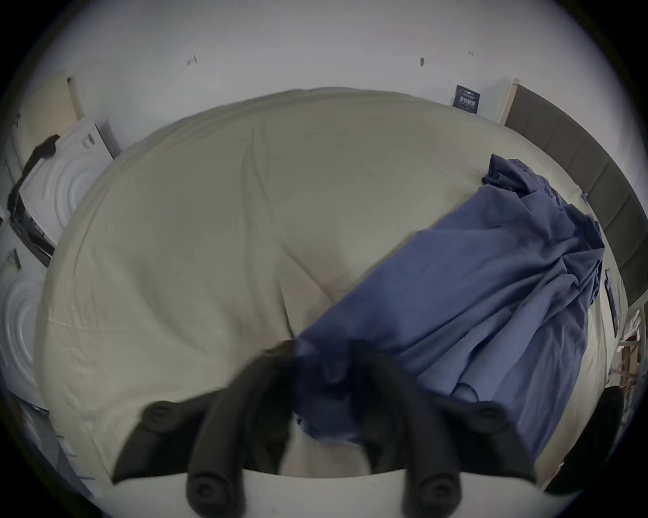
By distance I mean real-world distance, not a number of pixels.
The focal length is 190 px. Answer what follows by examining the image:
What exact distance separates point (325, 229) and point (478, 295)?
0.434 ft

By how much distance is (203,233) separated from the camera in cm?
14.8

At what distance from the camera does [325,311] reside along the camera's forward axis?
11.2 cm

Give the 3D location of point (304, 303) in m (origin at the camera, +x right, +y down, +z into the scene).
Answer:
(-0.012, 0.027, 0.115)

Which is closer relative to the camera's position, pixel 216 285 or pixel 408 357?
pixel 408 357

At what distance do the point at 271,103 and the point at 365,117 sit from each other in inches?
12.55

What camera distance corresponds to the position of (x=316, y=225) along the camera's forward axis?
0.482ft

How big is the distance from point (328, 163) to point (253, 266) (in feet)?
0.46

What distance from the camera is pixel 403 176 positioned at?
182 mm

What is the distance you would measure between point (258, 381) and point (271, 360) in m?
0.02

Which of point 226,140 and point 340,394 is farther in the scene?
point 226,140

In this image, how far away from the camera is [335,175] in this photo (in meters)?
0.18

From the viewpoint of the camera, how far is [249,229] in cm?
14.8

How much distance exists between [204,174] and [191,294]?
17.3cm

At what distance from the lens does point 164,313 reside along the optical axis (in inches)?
4.32

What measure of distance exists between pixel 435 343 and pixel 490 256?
3.92 inches

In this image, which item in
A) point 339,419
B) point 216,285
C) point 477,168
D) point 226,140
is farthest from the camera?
point 226,140

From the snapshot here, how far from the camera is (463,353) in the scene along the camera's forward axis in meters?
0.09

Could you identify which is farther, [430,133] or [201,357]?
[430,133]

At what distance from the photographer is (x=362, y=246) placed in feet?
0.45

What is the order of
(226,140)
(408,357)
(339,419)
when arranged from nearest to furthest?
(339,419) → (408,357) → (226,140)

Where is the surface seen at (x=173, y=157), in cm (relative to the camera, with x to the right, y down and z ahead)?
(-29.9, -20.4, 26.8)

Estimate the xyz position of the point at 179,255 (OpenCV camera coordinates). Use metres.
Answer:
(-0.127, -0.004, 0.137)
